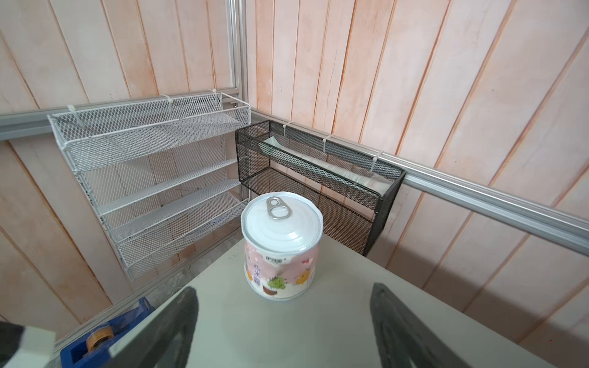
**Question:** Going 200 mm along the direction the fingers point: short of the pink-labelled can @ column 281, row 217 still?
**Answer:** no

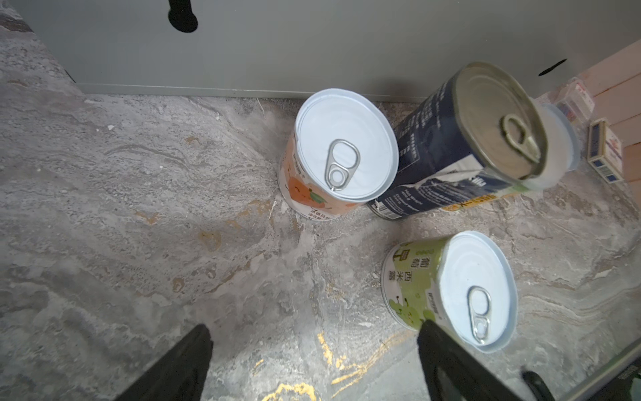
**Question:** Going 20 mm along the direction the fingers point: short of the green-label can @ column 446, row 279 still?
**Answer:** yes

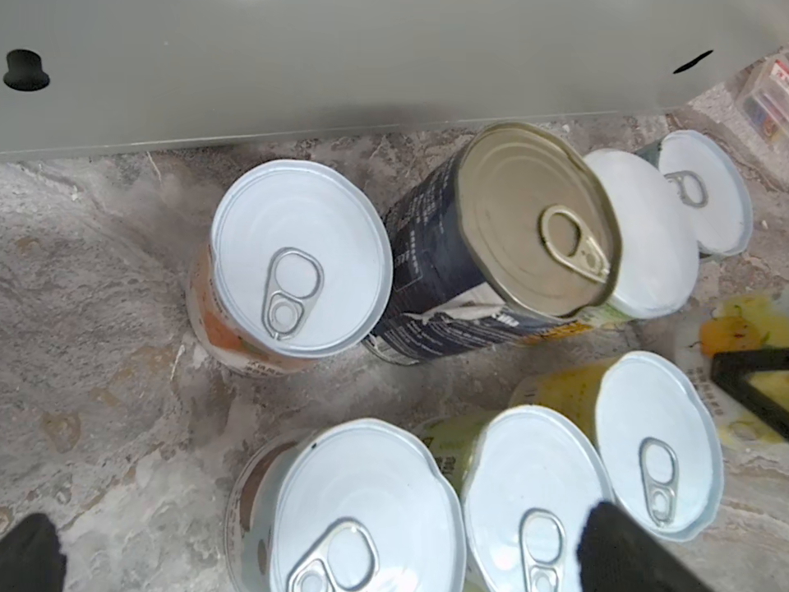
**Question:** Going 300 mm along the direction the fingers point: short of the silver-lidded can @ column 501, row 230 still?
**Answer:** no

